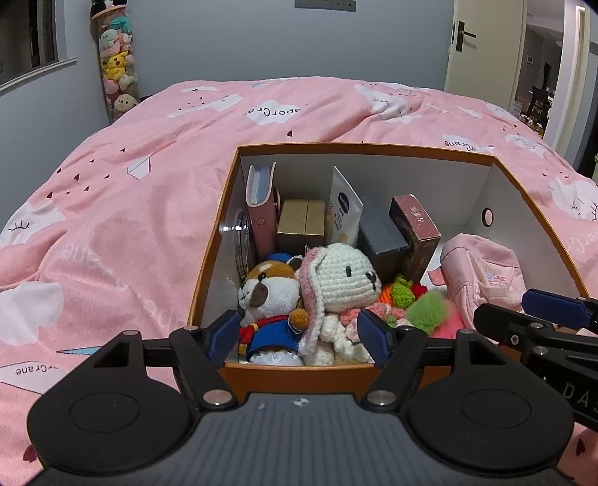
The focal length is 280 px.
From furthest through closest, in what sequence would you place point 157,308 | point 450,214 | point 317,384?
point 450,214 → point 157,308 → point 317,384

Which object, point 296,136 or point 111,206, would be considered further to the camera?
point 296,136

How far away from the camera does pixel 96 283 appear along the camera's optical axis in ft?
0.636

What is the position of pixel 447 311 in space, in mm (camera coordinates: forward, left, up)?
(190, -113, -47)

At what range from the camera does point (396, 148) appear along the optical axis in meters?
0.261

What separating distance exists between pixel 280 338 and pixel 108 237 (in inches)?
7.43

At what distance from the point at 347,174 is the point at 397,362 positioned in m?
0.240

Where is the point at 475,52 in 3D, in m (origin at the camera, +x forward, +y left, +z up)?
(1.415, -1.362, 1.532)

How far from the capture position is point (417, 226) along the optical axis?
0.221 meters

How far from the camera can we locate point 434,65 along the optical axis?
5.271 ft

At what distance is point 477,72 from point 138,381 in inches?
99.48

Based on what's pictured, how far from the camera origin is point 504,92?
5.350 feet

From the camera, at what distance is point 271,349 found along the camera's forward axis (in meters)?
0.193

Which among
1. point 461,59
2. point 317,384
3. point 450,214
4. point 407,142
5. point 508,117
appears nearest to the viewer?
point 317,384

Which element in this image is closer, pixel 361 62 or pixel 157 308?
pixel 157 308

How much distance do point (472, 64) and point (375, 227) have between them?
7.525 feet

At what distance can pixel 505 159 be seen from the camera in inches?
21.35

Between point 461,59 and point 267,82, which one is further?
point 461,59

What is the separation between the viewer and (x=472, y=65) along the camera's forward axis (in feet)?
4.937

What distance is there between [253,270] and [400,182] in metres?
0.185

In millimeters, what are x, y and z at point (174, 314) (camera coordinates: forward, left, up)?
(225, 111, -57)

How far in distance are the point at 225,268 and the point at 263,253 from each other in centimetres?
5.6

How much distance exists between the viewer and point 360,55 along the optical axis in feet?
5.245
